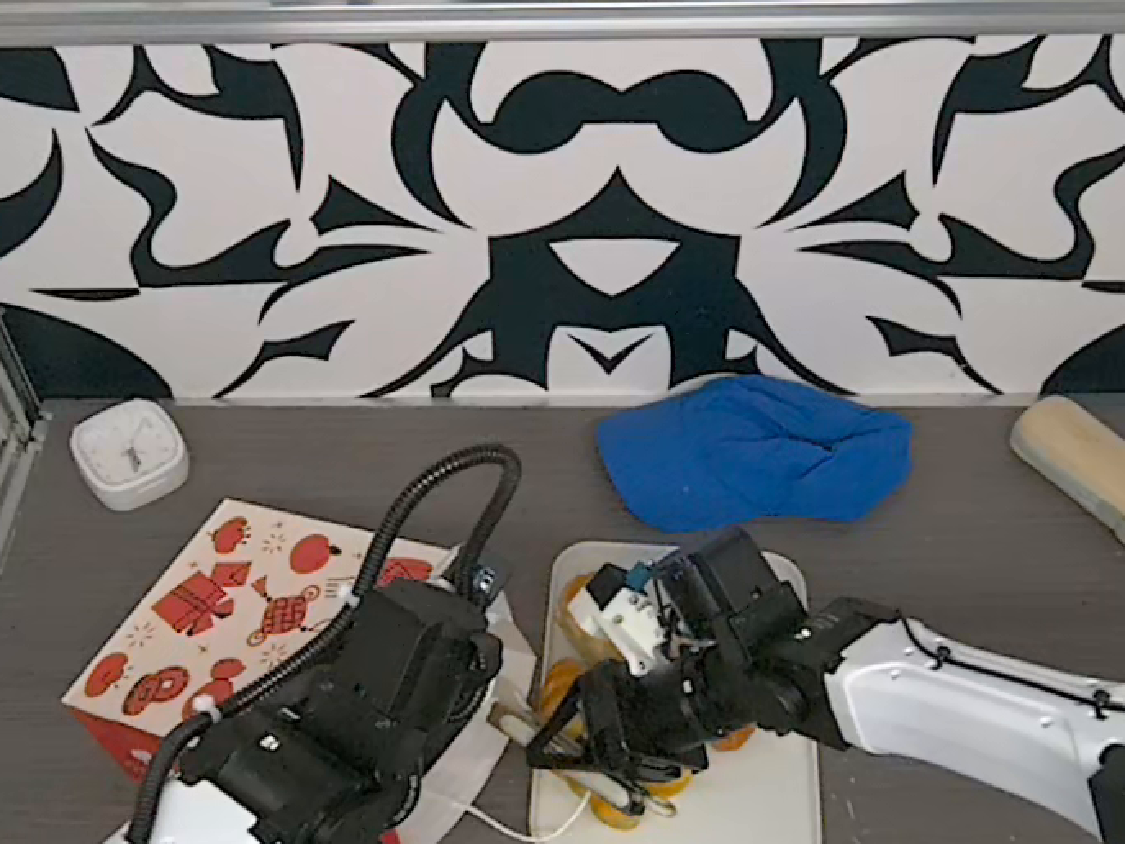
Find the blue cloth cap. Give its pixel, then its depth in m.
(742, 449), 1.139 m
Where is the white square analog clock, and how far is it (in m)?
(133, 454), 1.149 m
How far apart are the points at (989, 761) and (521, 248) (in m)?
0.700
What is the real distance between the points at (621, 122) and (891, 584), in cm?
46.8
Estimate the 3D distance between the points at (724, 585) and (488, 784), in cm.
28.4
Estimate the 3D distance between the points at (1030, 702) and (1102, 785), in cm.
7.5
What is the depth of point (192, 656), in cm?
90.8
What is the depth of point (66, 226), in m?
1.116
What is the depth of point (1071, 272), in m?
1.150
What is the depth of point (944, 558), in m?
1.108
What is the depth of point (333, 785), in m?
0.564
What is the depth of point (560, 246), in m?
1.141
